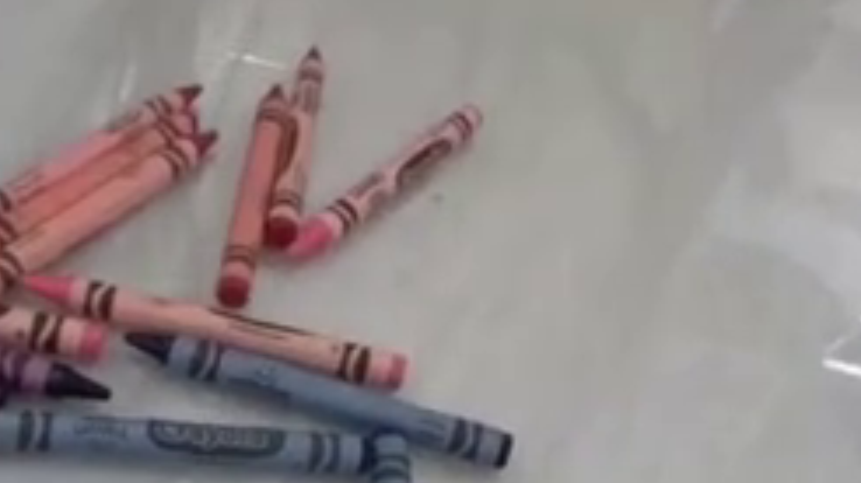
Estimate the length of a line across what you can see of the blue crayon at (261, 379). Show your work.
True span ≈ 9.1 cm
Edges: (127, 339), (509, 453)
Apparent span = √((509 − 127)² + (453 − 339)²) = 399 px
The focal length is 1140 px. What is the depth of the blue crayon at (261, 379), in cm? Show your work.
Depth = focal length × true span / apparent span = 1140 × 9.1 / 399 = 26.0 cm
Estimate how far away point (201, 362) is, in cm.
25.8
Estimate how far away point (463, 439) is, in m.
0.254
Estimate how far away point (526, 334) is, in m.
0.294
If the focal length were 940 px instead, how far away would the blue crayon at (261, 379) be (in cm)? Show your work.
Depth = focal length × true span / apparent span = 940 × 9.1 / 399 = 21.4 cm
